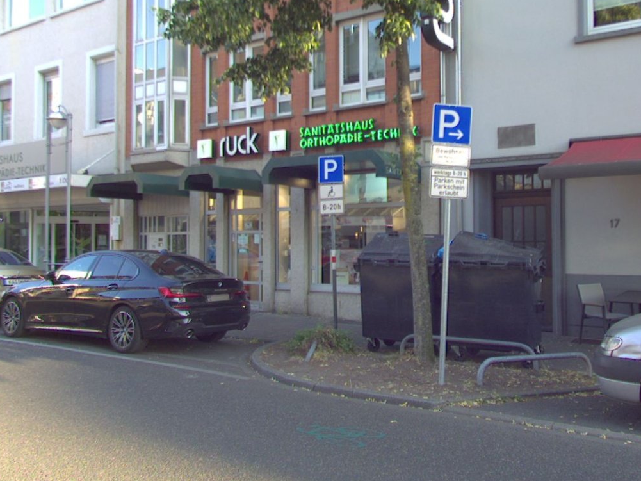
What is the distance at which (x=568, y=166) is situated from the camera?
7.98 m

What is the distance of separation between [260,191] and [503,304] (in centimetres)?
686

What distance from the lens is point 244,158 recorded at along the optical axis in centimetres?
1393

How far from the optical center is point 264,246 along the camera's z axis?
13.4 metres

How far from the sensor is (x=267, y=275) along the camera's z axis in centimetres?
1340

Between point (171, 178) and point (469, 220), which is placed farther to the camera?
point (171, 178)

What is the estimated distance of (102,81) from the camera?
56.7 ft

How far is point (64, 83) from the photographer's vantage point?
708 inches

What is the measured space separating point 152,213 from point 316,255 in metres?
5.08

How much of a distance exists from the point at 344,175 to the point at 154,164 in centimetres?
660

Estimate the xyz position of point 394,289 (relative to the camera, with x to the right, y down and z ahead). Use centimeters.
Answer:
(102, 64, 865)

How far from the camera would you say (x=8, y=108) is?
67.5 feet

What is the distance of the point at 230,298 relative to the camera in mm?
9257

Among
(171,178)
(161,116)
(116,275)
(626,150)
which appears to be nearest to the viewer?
(626,150)

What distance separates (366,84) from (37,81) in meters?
11.4

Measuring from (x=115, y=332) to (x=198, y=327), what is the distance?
1208 millimetres

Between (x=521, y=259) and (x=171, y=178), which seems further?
(x=171, y=178)

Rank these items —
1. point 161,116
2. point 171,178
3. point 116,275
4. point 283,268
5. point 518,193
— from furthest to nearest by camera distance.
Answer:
point 161,116 > point 171,178 > point 283,268 > point 518,193 > point 116,275

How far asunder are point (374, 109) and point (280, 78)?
184 inches

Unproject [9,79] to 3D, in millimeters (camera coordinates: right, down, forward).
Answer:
(-9360, -4726, 19687)

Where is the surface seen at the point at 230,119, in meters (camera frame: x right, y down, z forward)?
(-2.00, -2.63, 14.32)

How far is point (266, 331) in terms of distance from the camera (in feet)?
37.4
